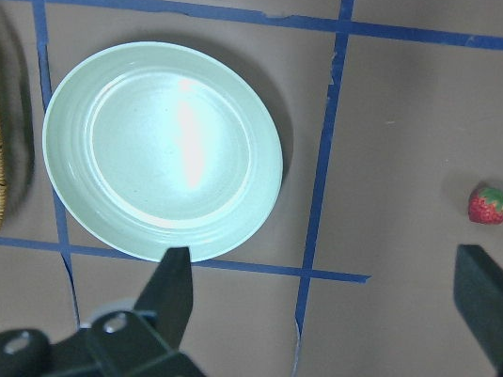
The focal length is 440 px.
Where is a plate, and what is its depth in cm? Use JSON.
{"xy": [163, 146], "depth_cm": 37.6}
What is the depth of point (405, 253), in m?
0.419
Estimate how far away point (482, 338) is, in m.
0.123
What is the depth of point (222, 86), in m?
0.348
